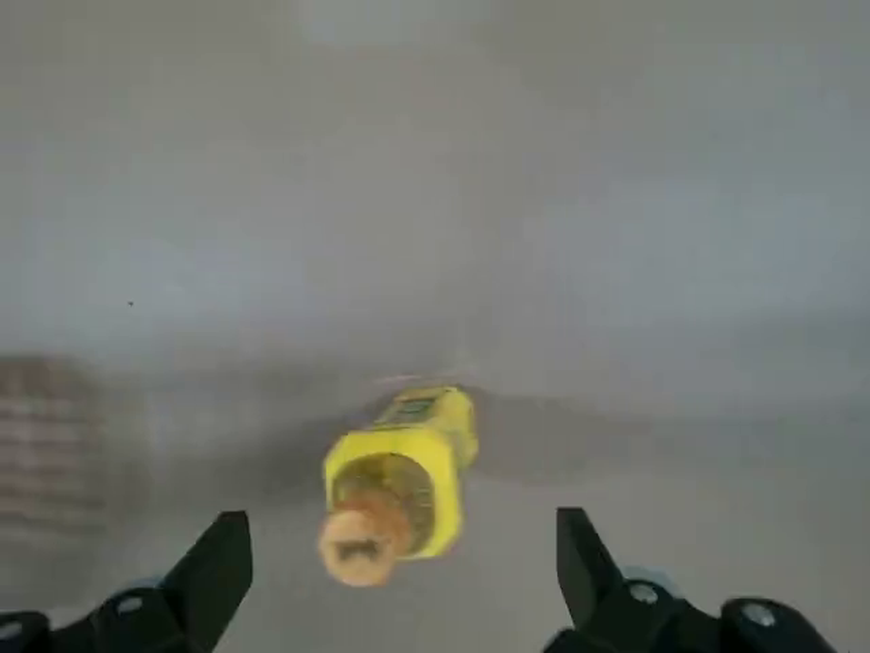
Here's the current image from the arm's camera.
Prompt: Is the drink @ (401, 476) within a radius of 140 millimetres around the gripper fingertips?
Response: Yes

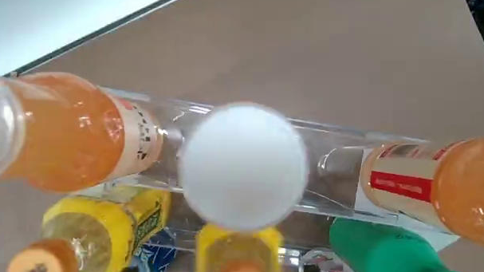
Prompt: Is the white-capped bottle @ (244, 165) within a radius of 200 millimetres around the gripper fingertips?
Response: Yes

